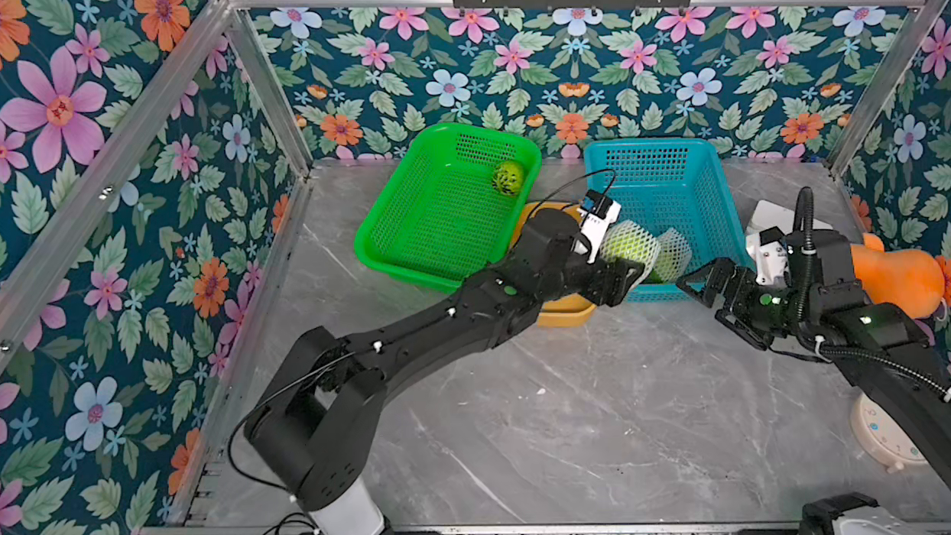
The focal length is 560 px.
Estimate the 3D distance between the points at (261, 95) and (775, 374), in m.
1.07
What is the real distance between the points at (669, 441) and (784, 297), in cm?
32.6
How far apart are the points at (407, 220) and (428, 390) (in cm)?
35.3
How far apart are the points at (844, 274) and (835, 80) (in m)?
0.66
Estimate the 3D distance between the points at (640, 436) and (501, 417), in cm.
21.8
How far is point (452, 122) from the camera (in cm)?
118.4
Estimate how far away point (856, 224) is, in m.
1.19
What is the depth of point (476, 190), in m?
1.17
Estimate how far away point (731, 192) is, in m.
1.16
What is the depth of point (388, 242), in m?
1.06
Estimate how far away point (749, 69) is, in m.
1.09
